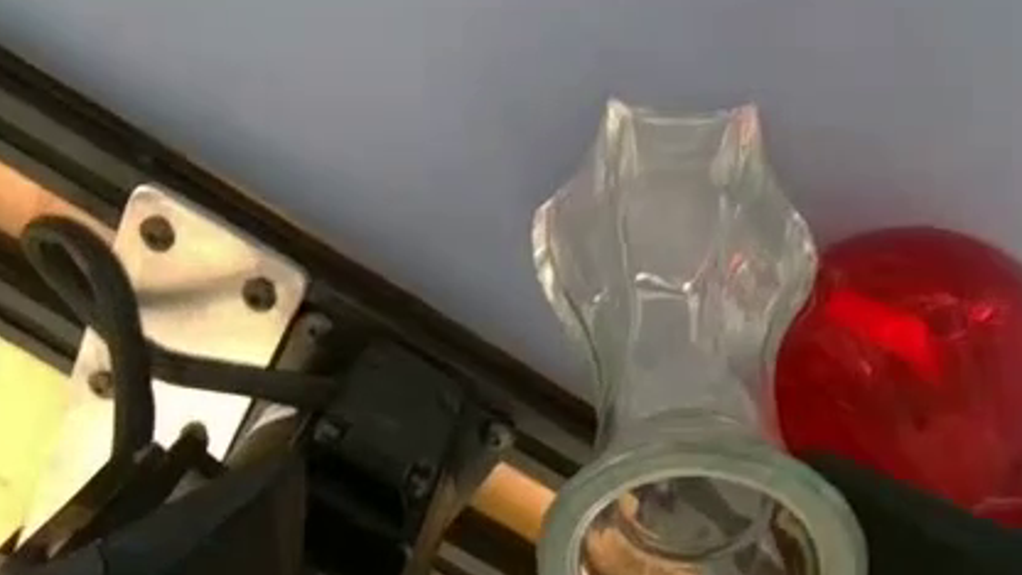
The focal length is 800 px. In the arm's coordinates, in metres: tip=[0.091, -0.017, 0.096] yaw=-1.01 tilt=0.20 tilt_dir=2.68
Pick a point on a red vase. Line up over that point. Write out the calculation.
Red vase: at (929, 355)
Where the gripper would land: (542, 478)
Offset right in the image ~ 0.072 m
Offset up in the image ~ -0.007 m (as if seen from straight overhead; perspective puts the point's pixel above the landing spot)
Image right, in the arm's axes = (cos(yaw), sin(yaw)) = (cos(-1.01), sin(-1.01)) = (0.532, -0.847)
Image up, in the arm's axes = (-sin(yaw), cos(yaw)) = (0.847, 0.532)
Move = offset right * image right + offset up * image up = 0.072 * (0.532, -0.847) + (-0.007) * (0.847, 0.532) = (0.032, -0.065) m
Goal = tip + move = (0.091, -0.017) + (0.032, -0.065) = (0.123, -0.082) m
Distance to move = sqrt(0.032**2 + (-0.065)**2) = 0.072 m
Lined up before moving (within 0.02 m)? 0.072 >= 0.02, so no
